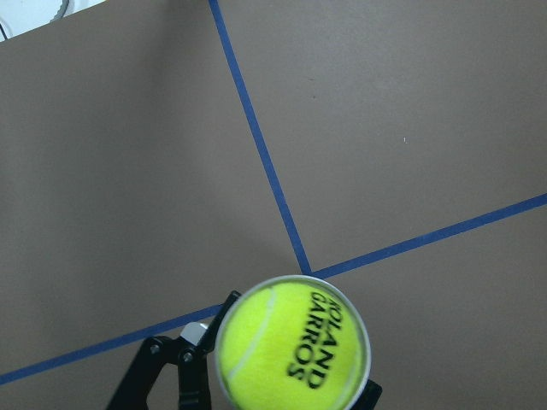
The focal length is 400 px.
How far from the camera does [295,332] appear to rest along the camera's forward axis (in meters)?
0.161

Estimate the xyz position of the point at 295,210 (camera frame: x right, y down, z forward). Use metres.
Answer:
(0.024, 0.007, 0.423)

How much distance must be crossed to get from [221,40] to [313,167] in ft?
0.624

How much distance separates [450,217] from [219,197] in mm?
243

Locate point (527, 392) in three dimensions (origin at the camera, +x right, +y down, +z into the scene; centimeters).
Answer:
(23.6, 17.4, 36.4)

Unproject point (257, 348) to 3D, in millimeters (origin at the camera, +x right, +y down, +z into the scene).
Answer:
(-6, 59, 161)

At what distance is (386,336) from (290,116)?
0.828 ft

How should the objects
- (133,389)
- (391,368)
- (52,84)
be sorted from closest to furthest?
(133,389)
(391,368)
(52,84)

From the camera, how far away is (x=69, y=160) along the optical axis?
0.465 metres

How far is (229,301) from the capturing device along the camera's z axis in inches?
7.70

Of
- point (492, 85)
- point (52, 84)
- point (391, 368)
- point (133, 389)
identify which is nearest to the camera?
point (133, 389)

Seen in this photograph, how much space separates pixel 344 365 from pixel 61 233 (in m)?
0.396

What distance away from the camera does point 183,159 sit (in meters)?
0.448

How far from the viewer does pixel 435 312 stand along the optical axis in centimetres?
38.7

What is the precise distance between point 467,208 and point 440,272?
7.0 centimetres

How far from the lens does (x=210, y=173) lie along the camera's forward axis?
441 millimetres

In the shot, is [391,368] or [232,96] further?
[232,96]

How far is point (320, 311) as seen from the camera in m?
0.167

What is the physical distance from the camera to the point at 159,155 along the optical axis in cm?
45.3

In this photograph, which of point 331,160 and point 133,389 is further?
point 331,160

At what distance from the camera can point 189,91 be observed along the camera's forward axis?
46.2 cm

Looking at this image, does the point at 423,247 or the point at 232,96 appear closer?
the point at 423,247

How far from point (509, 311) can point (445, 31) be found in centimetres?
30.2
